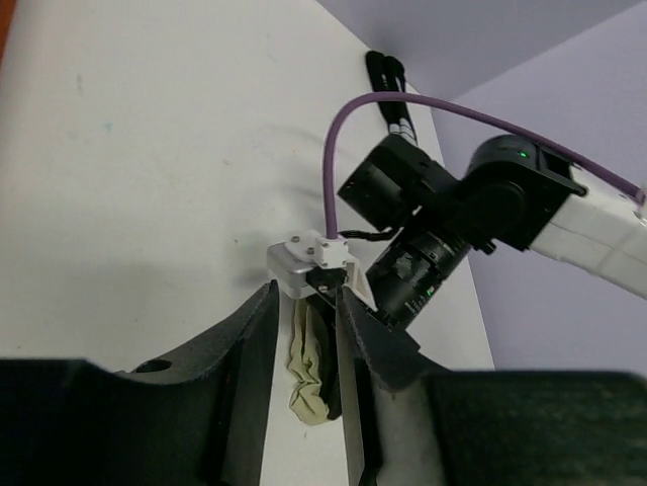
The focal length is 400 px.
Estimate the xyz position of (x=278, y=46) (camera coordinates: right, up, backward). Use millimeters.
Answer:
(-53, 244, -481)

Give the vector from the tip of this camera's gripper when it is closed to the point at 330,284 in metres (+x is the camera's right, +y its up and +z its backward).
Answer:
(0.011, -0.008, -0.114)

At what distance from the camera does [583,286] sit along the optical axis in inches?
27.83

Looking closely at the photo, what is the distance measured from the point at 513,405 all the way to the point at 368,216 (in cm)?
30.4

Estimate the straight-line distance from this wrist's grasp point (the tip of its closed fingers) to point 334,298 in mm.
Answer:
150

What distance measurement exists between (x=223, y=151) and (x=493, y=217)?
0.237 metres

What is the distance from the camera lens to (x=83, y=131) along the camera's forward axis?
26.6 centimetres

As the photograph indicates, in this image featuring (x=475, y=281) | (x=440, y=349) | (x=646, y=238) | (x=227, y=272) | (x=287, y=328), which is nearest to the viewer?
(x=646, y=238)

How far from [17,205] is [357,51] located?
58.7 cm

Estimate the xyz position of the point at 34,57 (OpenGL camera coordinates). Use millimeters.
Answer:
(-187, 122, -255)

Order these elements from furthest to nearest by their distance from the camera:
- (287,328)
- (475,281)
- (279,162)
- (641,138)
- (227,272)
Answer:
(475,281) → (641,138) → (279,162) → (287,328) → (227,272)

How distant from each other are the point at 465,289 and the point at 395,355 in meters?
0.716

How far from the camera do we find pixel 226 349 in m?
0.085

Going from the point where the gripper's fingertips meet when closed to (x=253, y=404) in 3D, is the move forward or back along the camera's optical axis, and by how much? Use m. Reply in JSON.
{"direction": "back", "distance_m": 0.053}

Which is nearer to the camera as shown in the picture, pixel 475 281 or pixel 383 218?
pixel 383 218

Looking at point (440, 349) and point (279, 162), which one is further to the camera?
point (440, 349)

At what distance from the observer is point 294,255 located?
0.873 ft

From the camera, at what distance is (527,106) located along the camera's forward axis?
0.803m

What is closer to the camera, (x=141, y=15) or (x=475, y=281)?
(x=141, y=15)

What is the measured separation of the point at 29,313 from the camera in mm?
215

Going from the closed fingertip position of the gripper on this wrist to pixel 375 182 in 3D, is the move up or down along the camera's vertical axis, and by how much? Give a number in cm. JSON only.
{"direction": "up", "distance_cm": 6.8}

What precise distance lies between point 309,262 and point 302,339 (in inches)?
5.24

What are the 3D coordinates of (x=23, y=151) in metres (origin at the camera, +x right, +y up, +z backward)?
(-0.179, 0.056, -0.234)

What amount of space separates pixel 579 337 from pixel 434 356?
32.7 cm

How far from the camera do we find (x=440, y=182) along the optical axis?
30.6 centimetres

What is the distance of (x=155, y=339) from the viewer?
0.265m

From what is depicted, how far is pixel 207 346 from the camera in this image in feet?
0.283
